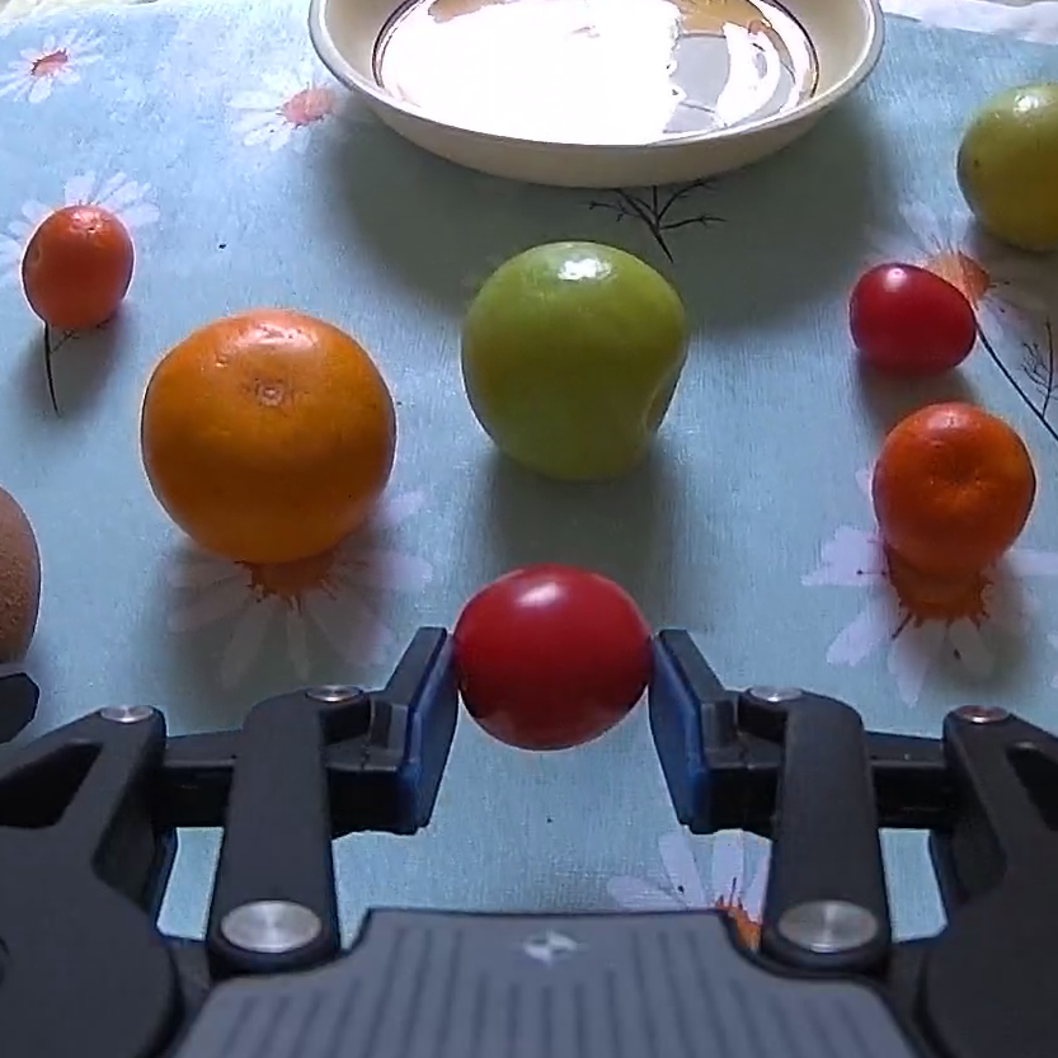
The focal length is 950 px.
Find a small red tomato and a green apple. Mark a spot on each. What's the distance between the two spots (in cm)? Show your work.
Small red tomato: at (553, 657), depth: about 13.2 cm
Green apple: at (572, 357), depth: about 20.0 cm
Difference across the image: about 4.8 cm
Depth difference = 20.0 - 13.2 = 6.8 cm
Total distance = sqrt(difference across the image^2 + depth difference^2) = sqrt(4.8^2 + 6.8^2) = 8.3 cm
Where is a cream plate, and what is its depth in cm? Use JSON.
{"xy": [598, 154], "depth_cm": 25.5}
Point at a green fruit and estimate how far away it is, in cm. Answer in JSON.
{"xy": [1042, 165], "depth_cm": 24.7}
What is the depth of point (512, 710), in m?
0.133
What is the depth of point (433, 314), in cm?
26.3
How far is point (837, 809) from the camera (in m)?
0.073
